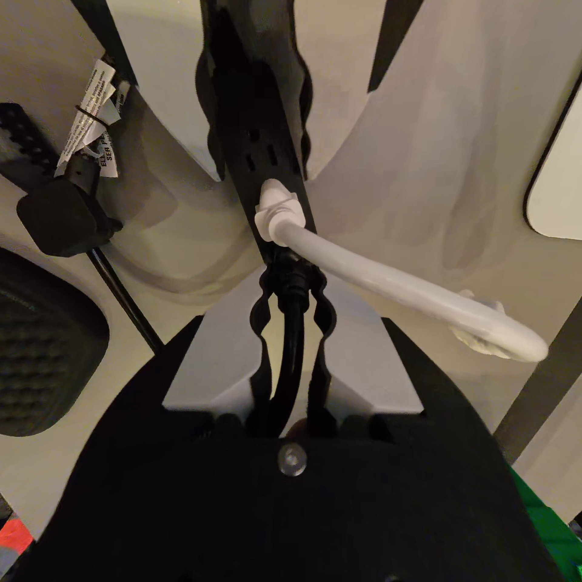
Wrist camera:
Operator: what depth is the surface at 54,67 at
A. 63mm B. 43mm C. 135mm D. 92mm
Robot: C.
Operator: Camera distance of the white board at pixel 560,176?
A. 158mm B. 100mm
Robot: A.
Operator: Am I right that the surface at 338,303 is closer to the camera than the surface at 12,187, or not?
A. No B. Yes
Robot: B.
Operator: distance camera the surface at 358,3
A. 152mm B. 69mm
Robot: B.
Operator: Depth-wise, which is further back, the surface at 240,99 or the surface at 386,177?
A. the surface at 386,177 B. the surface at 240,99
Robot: A.
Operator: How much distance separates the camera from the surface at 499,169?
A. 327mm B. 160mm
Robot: B.
